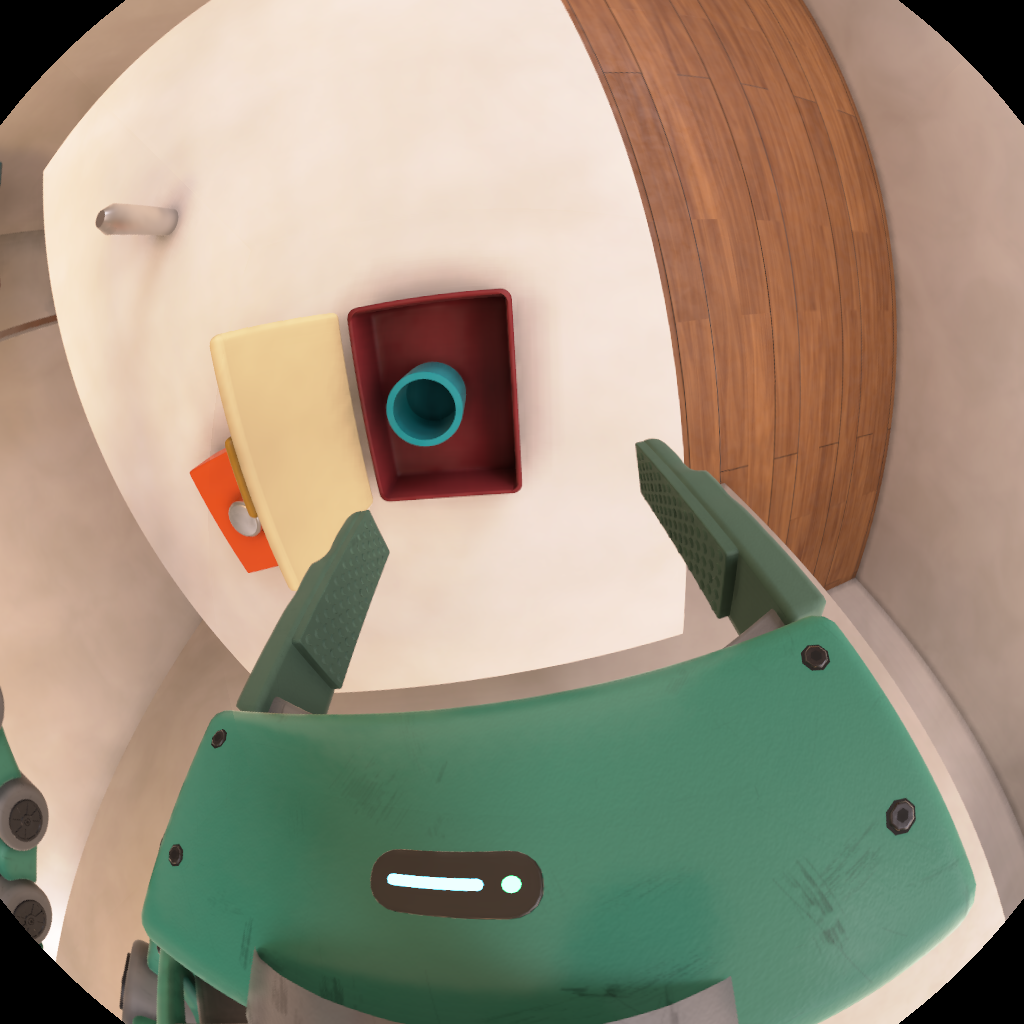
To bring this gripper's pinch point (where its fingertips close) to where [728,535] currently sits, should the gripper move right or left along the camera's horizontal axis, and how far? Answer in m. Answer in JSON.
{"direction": "right", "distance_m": 0.053}

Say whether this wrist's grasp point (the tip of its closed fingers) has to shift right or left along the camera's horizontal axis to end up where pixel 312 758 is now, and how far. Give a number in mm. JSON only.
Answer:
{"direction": "left", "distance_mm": 26}

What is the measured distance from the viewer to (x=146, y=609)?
1.19 m

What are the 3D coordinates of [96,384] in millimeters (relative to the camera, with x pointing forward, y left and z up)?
(269, 537, 165)

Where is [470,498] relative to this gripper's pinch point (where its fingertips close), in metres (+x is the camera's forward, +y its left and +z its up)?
(0.225, 0.037, 0.009)

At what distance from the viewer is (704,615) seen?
2.829 ft

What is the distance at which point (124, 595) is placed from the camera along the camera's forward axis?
107.8cm

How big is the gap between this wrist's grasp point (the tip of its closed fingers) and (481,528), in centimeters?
24.5

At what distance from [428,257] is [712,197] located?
1.18 m

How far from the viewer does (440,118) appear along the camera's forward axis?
194 mm

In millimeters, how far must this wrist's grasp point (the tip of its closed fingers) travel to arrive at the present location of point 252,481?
141

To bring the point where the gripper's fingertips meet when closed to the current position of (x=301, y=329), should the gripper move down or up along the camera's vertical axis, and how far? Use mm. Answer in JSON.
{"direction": "up", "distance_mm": 110}

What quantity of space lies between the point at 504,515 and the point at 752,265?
1.26 meters

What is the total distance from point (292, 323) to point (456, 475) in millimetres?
193

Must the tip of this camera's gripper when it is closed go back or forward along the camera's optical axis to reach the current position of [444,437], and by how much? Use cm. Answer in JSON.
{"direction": "forward", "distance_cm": 13.1}

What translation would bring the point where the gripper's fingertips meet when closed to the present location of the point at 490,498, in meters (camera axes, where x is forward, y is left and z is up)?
(0.226, 0.018, 0.009)

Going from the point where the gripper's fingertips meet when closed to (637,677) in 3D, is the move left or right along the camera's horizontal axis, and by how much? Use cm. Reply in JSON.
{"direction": "right", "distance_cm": 1.9}

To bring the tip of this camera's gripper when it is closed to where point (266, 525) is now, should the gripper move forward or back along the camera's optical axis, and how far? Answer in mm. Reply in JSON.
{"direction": "forward", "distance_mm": 43}

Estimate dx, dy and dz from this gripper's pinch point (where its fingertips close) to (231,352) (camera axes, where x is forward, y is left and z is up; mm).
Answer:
(1, 138, 76)

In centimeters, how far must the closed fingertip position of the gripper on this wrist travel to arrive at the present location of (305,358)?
17.0
